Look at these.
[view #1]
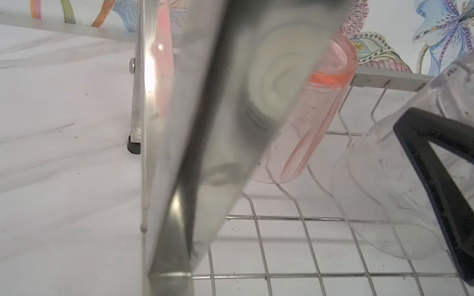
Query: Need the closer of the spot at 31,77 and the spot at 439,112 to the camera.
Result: spot at 439,112
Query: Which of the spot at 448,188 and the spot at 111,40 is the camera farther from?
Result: spot at 111,40
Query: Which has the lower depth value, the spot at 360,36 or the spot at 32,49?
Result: spot at 32,49
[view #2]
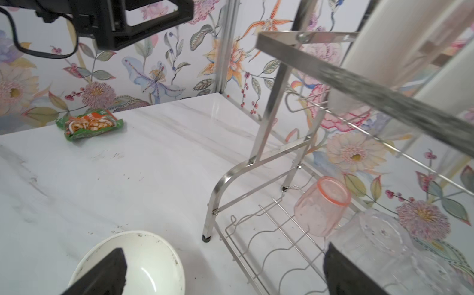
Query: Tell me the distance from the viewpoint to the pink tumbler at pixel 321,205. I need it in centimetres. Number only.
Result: 34.3
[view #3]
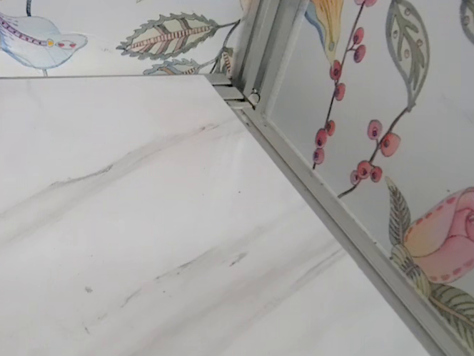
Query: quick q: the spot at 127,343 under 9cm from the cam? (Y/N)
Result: N
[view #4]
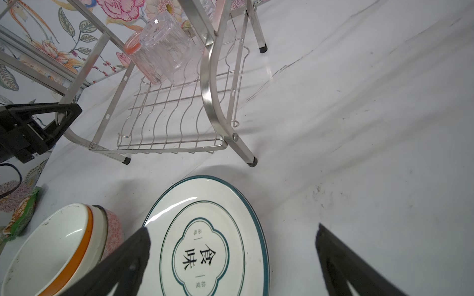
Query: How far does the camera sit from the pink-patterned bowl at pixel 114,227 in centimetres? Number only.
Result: 27.5
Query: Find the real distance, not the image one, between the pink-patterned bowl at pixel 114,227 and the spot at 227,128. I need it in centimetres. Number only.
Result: 25.5
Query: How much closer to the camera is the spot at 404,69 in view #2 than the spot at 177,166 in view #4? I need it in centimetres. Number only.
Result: 17.2
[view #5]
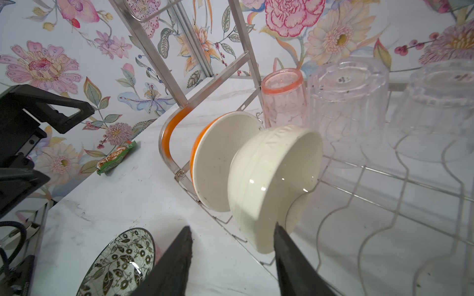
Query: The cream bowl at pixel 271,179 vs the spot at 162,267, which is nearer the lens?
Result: spot at 162,267
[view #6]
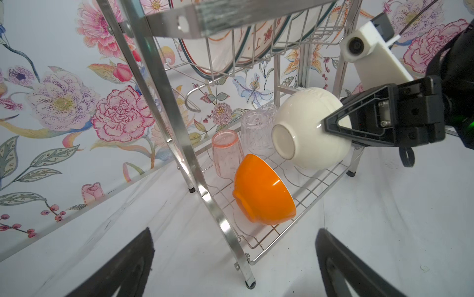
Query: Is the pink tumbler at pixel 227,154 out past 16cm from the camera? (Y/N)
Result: Y
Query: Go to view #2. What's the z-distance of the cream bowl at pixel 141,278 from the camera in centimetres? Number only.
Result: 26.1
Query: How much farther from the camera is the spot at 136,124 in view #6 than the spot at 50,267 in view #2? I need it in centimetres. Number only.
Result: 19.1
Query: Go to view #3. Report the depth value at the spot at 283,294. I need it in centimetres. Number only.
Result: 28.3
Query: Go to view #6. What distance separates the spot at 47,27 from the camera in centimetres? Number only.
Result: 31.5
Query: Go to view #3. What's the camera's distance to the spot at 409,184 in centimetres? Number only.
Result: 40.3
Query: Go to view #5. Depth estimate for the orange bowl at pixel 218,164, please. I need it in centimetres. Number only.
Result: 18.8
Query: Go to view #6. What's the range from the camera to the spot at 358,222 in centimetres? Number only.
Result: 30.7
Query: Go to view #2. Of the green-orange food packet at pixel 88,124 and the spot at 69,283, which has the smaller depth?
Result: spot at 69,283
